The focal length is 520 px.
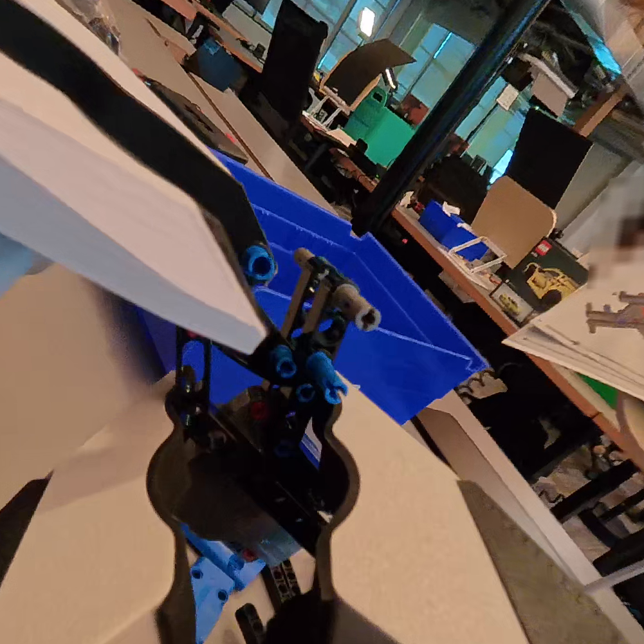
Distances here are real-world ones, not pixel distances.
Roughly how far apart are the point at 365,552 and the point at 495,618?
19mm

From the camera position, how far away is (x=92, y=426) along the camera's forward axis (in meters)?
0.267

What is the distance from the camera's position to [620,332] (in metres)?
0.368

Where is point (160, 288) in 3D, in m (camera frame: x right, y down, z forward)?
(-0.027, -0.005, 0.085)

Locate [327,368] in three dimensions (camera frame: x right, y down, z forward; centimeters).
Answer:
(0.1, 1.1, 11.8)

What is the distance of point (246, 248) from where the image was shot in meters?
0.126

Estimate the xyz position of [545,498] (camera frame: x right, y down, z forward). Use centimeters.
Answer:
(101.7, 83.5, 241.8)

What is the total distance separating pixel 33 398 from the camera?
0.255m

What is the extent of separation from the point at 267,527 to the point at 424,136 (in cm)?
102.0

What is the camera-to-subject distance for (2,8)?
0.346ft

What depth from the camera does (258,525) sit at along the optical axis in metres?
0.122

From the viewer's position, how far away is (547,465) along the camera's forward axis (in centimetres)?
198.6

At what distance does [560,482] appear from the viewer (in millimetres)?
3057

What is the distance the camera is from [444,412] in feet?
2.107
